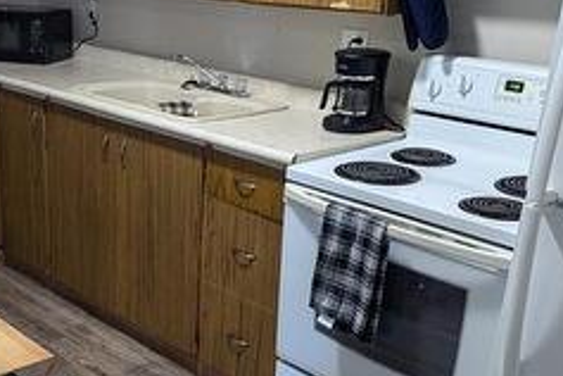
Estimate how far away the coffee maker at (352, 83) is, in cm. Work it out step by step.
Edges: (356, 44), (356, 133)
Real size ≈ 28.8 cm
Apparent size = 133 − 44 = 89 px
Focal length ≈ 800 px
Depth = focal length × real size / apparent size = 800 × 28.8 / 89 = 258.9 cm
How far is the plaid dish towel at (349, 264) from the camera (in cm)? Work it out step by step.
Edges: (360, 210), (342, 335)
Real size ≈ 33.4 cm
Apparent size = √((360 − 342)² + (335 − 210)²) = 126 px
Depth = focal length × real size / apparent size = 800 × 33.4 / 126 = 212.1 cm
